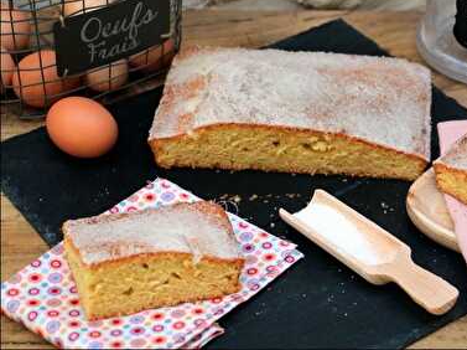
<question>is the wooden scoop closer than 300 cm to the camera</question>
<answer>yes</answer>
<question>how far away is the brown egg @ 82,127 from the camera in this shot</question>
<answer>118.5 cm</answer>
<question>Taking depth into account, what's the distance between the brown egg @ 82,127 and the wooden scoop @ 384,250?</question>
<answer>25.5 cm</answer>
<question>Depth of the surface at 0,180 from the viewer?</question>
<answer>119.0 cm</answer>
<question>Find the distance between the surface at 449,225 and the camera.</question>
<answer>112.3 cm</answer>
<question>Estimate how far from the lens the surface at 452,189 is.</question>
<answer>113.8 cm</answer>
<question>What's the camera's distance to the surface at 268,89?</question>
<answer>120.5 cm</answer>
